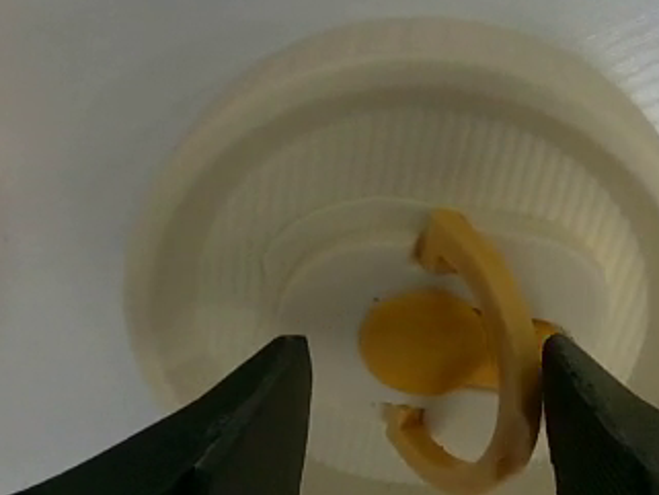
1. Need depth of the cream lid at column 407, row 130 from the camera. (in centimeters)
Close to 13.5 centimeters.
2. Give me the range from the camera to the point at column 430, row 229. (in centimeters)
13.9 centimeters from the camera.
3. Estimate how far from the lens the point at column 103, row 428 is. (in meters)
About 0.202 meters.
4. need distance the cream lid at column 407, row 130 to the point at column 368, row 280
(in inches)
About 1.1 inches.
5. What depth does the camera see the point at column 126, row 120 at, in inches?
About 6.3 inches.
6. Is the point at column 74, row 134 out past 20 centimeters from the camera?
no
